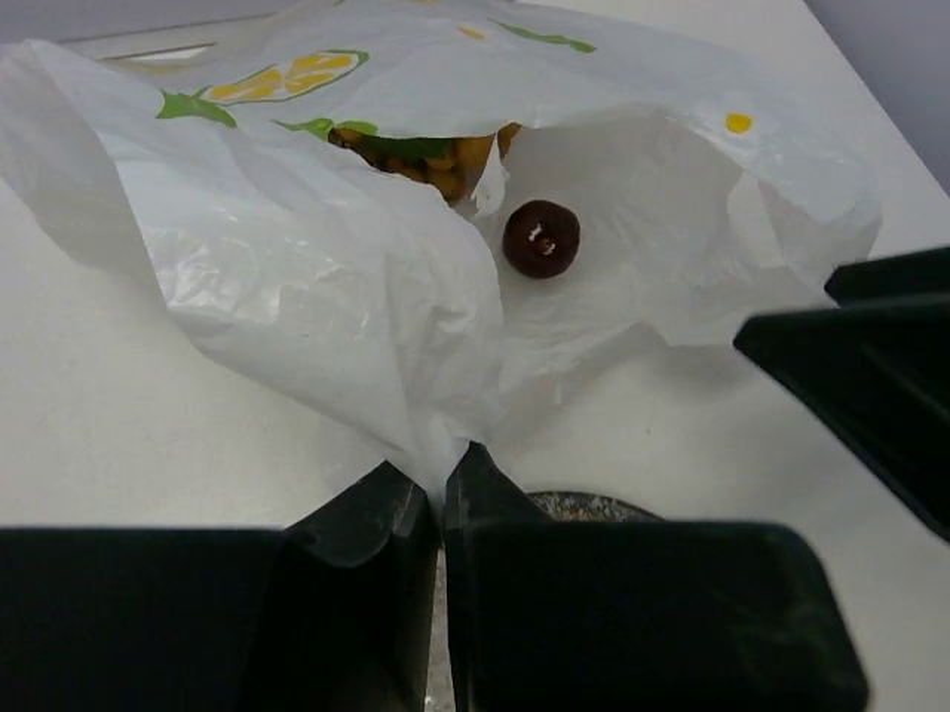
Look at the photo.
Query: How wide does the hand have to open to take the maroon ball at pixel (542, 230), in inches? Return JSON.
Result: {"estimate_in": 2.0}
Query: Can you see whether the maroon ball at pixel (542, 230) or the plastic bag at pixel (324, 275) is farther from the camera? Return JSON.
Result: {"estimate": "maroon ball"}
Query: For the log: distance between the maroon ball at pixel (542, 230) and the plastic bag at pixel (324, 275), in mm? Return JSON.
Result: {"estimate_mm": 291}
